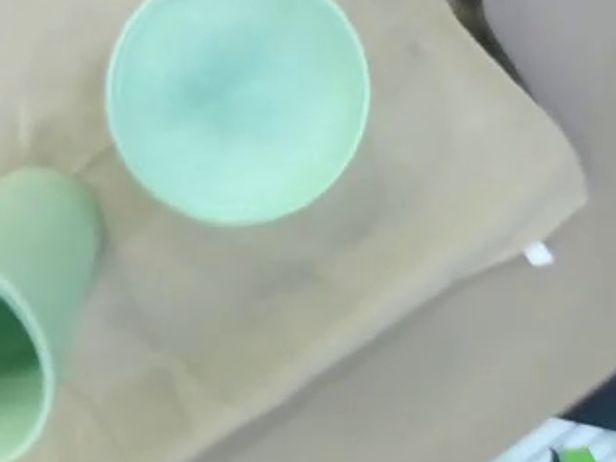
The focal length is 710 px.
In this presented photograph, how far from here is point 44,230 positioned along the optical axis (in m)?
0.264

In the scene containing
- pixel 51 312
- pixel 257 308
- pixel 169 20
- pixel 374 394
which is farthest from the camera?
pixel 374 394

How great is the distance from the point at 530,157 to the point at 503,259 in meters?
0.069

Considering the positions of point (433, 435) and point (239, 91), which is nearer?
point (239, 91)

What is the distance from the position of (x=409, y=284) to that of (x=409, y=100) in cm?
9.7

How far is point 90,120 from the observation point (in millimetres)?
346

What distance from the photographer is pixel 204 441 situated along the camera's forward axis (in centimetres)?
38.3

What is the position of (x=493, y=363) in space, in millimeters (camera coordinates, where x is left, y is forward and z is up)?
(-114, 420, -81)

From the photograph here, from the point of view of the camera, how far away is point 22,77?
33.6cm

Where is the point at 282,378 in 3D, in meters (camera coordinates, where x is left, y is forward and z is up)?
(0.014, 0.380, -0.080)

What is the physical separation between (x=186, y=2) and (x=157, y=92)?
0.043 metres

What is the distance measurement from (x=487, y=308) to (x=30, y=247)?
10.57 inches

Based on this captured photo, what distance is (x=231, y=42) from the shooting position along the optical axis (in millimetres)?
308

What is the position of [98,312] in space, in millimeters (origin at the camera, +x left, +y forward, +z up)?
(115, 377, -44)

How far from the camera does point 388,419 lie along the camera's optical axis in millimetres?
423

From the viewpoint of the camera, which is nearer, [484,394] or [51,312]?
[51,312]

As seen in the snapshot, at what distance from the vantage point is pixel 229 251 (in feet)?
1.222

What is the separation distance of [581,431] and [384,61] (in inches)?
17.37

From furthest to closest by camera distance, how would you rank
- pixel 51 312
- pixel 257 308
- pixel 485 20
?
pixel 257 308 > pixel 485 20 > pixel 51 312

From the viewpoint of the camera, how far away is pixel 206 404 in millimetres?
383

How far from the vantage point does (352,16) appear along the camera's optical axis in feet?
1.119

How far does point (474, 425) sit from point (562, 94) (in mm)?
211
